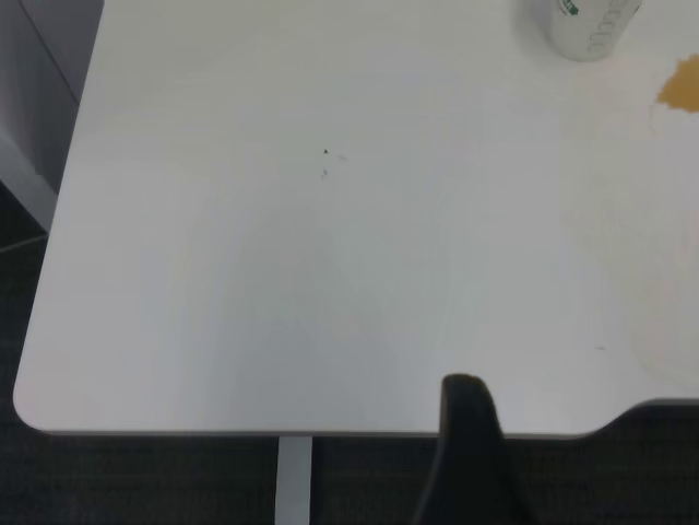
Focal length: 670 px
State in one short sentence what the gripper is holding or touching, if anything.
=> The gripper does not appear to be holding anything.
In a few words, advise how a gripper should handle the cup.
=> Grip gently, keep it upright
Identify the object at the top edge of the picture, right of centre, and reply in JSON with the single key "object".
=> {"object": "white cup"}
Please tell me the depth of the spot at pixel (x=421, y=246) as seen from the camera. Reply in plain English.
=> Estimated at 20.9 inches.
